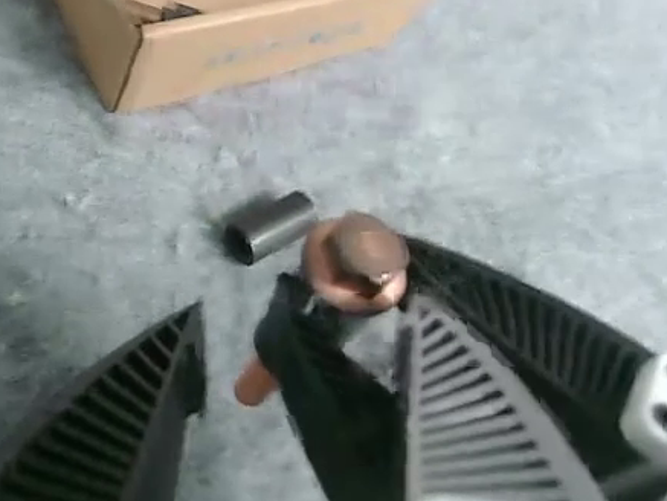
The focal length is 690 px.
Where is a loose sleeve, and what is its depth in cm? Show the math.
Position in the image: (266, 226)
Edges: (225, 247), (310, 200)
Size in the image = √((310 − 225)² + (247 − 200)²) = 97 px
True size ≈ 3.3 cm
Depth = focal length × true size ÷ size in the image = 690 × 3.3 ÷ 97 = 23.5 cm
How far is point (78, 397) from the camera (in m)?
0.103
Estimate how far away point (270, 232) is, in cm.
22.0
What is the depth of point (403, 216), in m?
0.244
